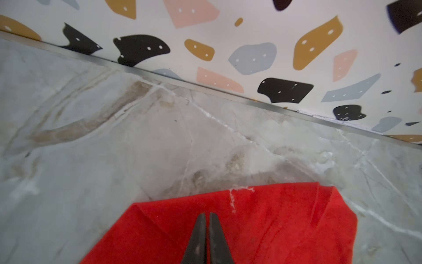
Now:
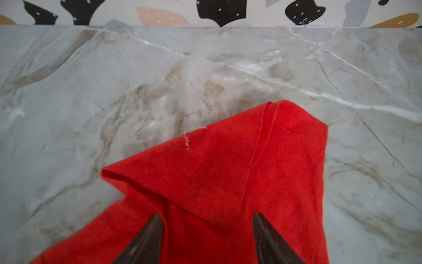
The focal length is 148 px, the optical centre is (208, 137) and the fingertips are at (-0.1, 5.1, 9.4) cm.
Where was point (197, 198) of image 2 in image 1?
out of view
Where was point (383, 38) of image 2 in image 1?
[408, 157]
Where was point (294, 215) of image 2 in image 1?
out of view
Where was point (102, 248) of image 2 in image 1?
out of view
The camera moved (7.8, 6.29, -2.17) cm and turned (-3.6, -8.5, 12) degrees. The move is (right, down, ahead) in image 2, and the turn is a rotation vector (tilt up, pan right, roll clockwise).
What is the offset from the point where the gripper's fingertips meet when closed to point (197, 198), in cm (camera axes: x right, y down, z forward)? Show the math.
Same point in image 1: out of view, so can't triangulate
Depth by eye ≈ 10.4 cm
Right of the camera ≈ -0.8 cm
Down from the camera ≈ 3.9 cm
Offset = (right, down, depth) − fingertips = (-0.8, 3.9, 10.4) − (-0.1, 5.1, 9.4) = (-0.7, -1.2, 1.0) cm
Between the fingers? maybe
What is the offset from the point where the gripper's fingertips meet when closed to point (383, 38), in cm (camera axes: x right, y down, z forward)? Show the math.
Same point in image 1: (408, 157)
Lens distortion: small
Without the rotation = (408, 157) rotated by (3.6, 8.5, -12) degrees = (486, 96)
Disparity in x = 486 − 383 = 103 px
Pixels from centre = 486 − 208 = 278 px
Depth = (focal length × move right − pixels from centre × move ahead) ÷ disparity = (148 × 7.8 − 278 × (-2.17)) ÷ 103 = (1154.4 − (-603.26)) ÷ 103 = 1757.66 ÷ 103 = 17.1 cm
Right of the camera ≈ 20.2 cm
Down from the camera ≈ -10.8 cm
Offset = (right, down, depth) − fingertips = (20.2, -10.8, 17.1) − (-0.1, 5.1, 9.4) = (20.3, -15.9, 7.7) cm
Between the fingers? no
